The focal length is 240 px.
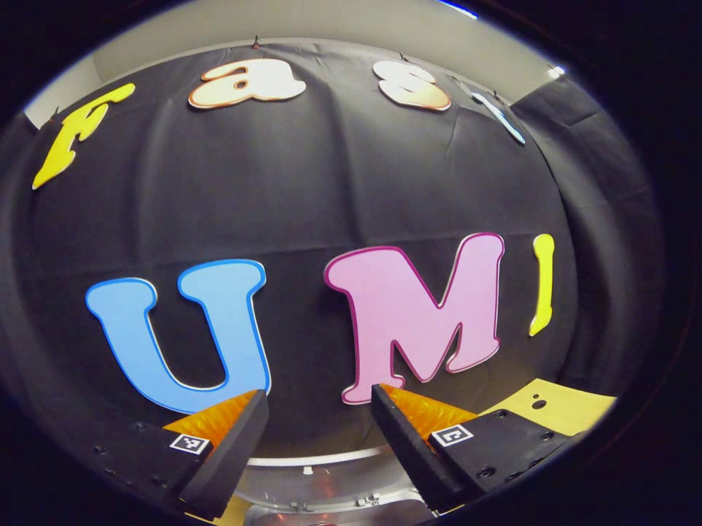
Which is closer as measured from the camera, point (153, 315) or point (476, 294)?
point (153, 315)

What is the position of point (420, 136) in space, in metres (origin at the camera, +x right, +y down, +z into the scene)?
(0.141, -0.268, 0.365)

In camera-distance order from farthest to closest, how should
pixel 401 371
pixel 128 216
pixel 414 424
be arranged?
1. pixel 401 371
2. pixel 128 216
3. pixel 414 424

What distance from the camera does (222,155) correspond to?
0.903 ft

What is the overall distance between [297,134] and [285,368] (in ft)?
1.348

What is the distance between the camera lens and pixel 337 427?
13.31 inches

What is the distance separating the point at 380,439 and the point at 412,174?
1.962 feet

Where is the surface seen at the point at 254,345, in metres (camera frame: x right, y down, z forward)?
(-0.134, 0.134, 0.293)

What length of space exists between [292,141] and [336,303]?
0.933 feet

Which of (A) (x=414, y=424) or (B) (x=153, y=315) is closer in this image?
(A) (x=414, y=424)

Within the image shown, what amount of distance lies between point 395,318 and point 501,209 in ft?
1.136

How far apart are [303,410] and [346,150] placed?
49.1cm

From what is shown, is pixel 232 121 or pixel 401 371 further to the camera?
pixel 401 371

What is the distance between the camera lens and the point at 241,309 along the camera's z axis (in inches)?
11.34

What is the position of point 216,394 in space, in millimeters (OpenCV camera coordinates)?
(-210, 245, 276)

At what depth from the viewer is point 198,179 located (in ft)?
0.876

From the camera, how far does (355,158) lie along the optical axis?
328 millimetres

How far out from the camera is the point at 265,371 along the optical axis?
29.8cm

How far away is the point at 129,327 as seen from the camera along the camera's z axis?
232 millimetres

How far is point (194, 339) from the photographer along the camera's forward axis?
27.0 cm

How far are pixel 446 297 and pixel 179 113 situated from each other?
601 millimetres

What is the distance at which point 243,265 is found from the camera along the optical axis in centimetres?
28.7

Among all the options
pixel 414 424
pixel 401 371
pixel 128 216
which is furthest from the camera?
pixel 401 371
